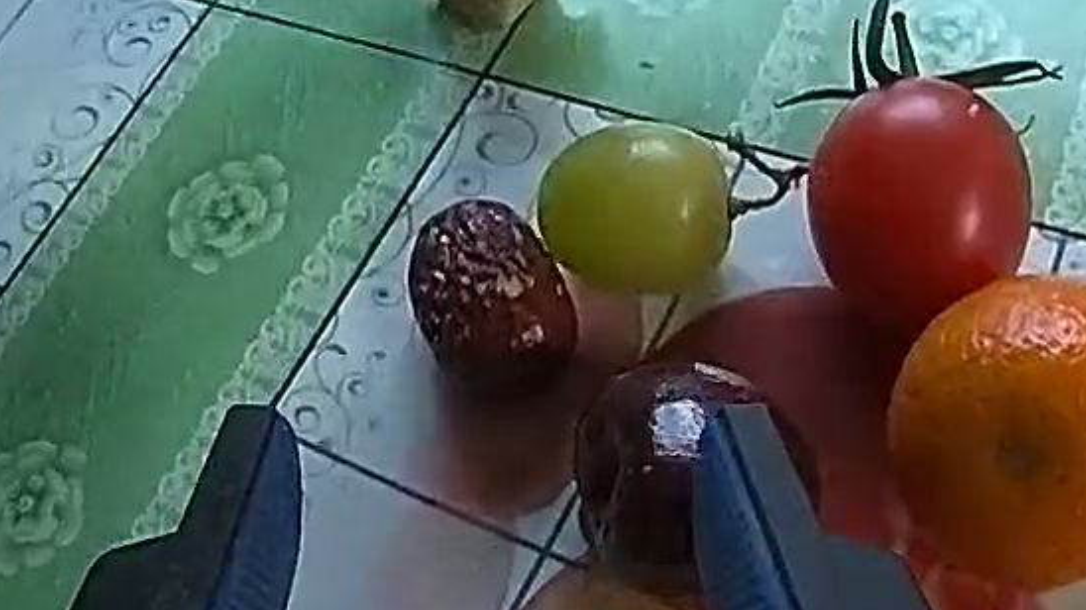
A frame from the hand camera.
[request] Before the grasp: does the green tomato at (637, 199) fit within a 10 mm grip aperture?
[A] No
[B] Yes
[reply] [A] No
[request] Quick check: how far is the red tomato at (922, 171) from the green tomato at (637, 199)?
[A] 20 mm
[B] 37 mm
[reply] [B] 37 mm
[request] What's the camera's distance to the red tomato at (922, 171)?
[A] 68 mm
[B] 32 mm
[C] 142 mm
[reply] [C] 142 mm
